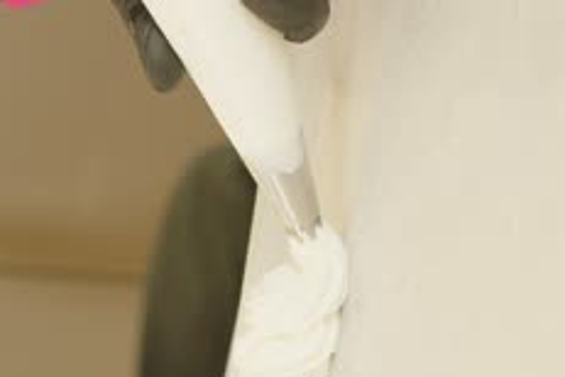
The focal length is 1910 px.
Work out how far the metal piping tip located at <297, 199> is from the whipped cream swirl located at <287, 353>. In centimetres, please. Roughly is fine. Write numbers in words.
Answer:
Seven centimetres.
The whipped cream swirl located at <287, 353> — depth? In centimetres, please. Roughly is fine. Write numbers in words.
Answer:
Eighty-nine centimetres.
I'd like the distance from the camera to the surface at <309, 375>. In centimetres, please. Roughly is fine. Write numbers in words.
Answer:
Ninety centimetres.
How far does the camera sit from the metal piping tip located at <297, 199>? In centimetres, please. Roughly is fine. Write numbers in words.
Answer:
Eighty-seven centimetres.
Give the depth of the surface at <495, 123> relative to the camera. In centimetres, please. Roughly is fine. Write numbers in words.
Answer:
Seventy-seven centimetres.
Need the closer of the surface at <563, 86> and the surface at <338, 272> to the camera.
Answer:
The surface at <563, 86>.
